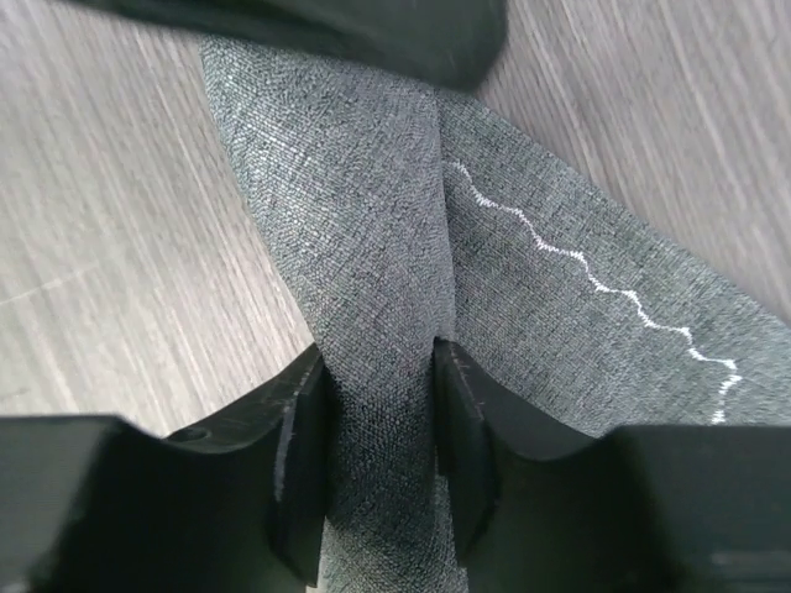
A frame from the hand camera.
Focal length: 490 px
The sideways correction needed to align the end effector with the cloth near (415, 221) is 0.8 centimeters to the right.
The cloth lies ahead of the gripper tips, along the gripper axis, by 1.3 centimeters.
